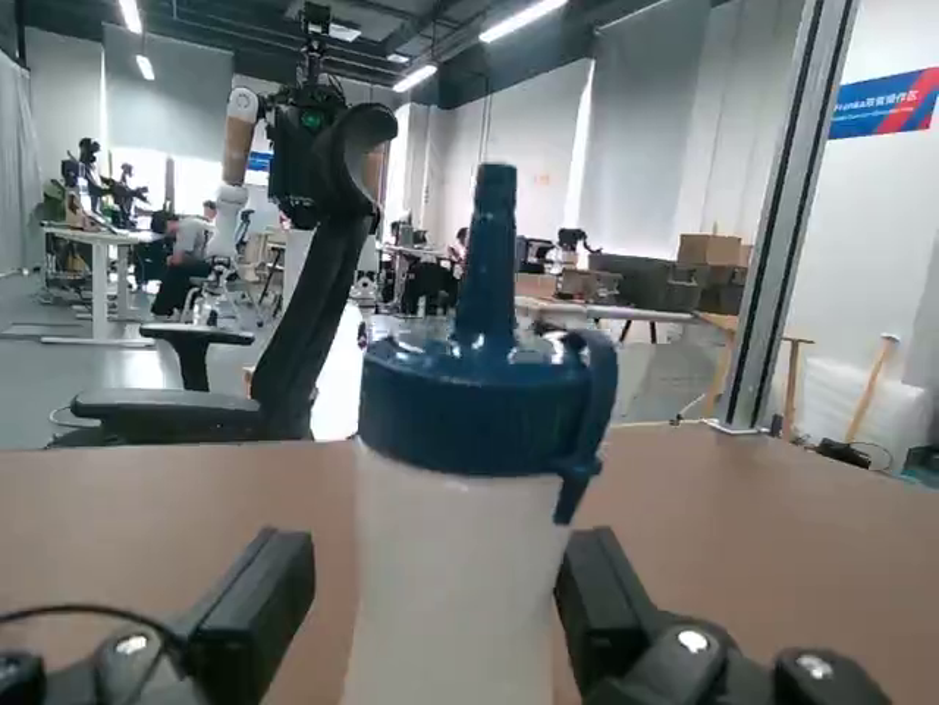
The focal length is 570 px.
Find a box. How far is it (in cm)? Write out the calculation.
Position in the image: (719, 250)
Edges: (680, 248), (740, 251)
Span in the image = √((740 - 680)² + (251 - 248)²) = 60 px
Actual span ≈ 28.7 cm
Depth = focal length · actual span / span in the image = 570 · 28.7 / 60 = 272.6 cm
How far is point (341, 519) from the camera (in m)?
0.366
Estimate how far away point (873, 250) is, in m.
2.995
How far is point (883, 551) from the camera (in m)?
0.406
